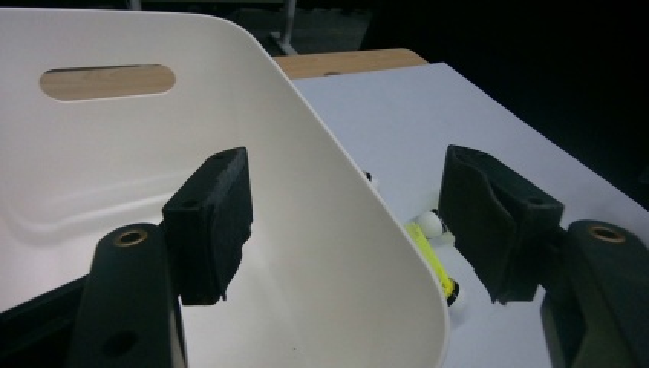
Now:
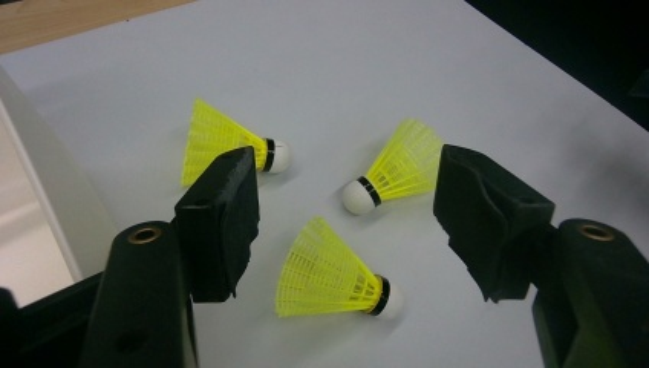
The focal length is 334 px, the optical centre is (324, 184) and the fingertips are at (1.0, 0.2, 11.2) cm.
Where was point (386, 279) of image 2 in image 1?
[456, 282]
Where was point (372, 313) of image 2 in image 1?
[444, 305]
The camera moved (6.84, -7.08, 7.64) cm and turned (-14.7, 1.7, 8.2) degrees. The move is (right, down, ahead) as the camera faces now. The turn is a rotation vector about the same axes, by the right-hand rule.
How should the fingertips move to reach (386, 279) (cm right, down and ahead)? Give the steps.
In image 1: (456, 282)
Lens distortion: small
With the camera's turn undone = (456, 282) rotated by (14.7, -1.7, -8.2) degrees = (447, 175)
Parallax in y = 175 - 279 = -104 px
Pixels from centre = 175 - 184 = -9 px
Depth = (focal length * move down - pixels from centre * move ahead) / parallax = (334 * (-7.08) - (-9) * 7.64) / (-104) = (-2364.72 - (-68.76)) / (-104) = -2295.96 / (-104) = 22.1 cm
Right of the camera = (x - centre x) * depth / focal length = (386 - 324) * 22.1 / 334 = 4.1 cm
Down from the camera = (y - centre y) * depth / focal length = (279 - 184) * 22.1 / 334 = 6.3 cm
Offset = (right, down, depth) - fingertips = (4.1, 6.3, 22.1) - (1.0, 0.2, 11.2) = (3.1, 6.1, 10.9) cm
Would closing now pinch that exact spot? no
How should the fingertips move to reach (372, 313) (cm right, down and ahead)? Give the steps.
In image 1: (444, 305)
Lens distortion: small
With the camera's turn undone = (444, 305) rotated by (14.7, -1.7, -8.2) degrees = (436, 198)
Parallax in y = 198 - 313 = -115 px
Pixels from centre = 198 - 184 = 14 px
Depth = (focal length * move down - pixels from centre * move ahead) / parallax = (334 * (-7.08) - 14 * 7.64) / (-115) = (-2364.72 - 106.96) / (-115) = -2471.68 / (-115) = 21.5 cm
Right of the camera = (x - centre x) * depth / focal length = (372 - 324) * 21.5 / 334 = 3.1 cm
Down from the camera = (y - centre y) * depth / focal length = (313 - 184) * 21.5 / 334 = 8.3 cm
Offset = (right, down, depth) - fingertips = (3.1, 8.3, 21.5) - (1.0, 0.2, 11.2) = (2.1, 8.1, 10.3) cm
Would closing now pinch that exact spot? no
